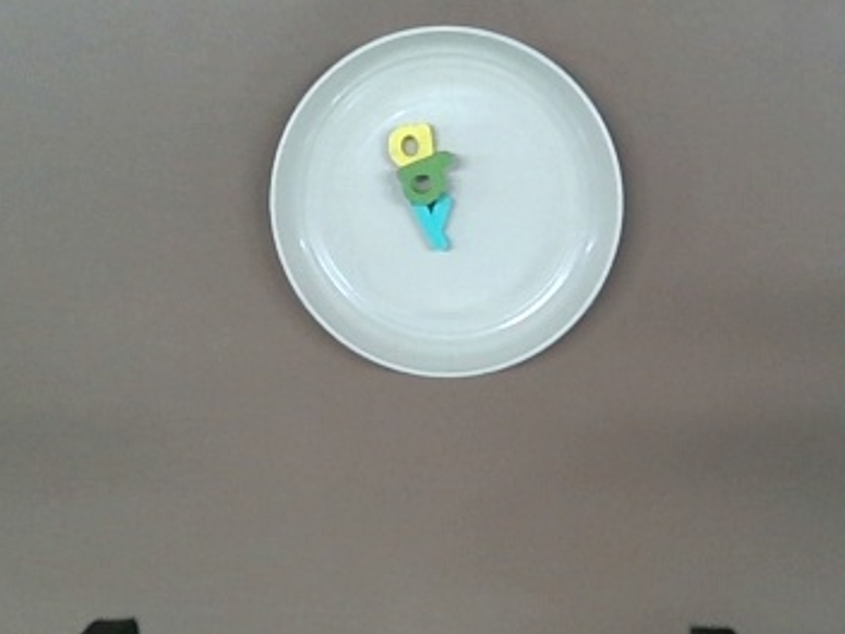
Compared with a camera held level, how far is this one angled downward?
Approximately 75°

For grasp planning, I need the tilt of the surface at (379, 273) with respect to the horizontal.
Approximately 3°

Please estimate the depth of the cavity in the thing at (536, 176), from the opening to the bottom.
Approximately 2 centimetres

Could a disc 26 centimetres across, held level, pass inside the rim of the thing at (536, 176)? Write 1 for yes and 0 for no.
0

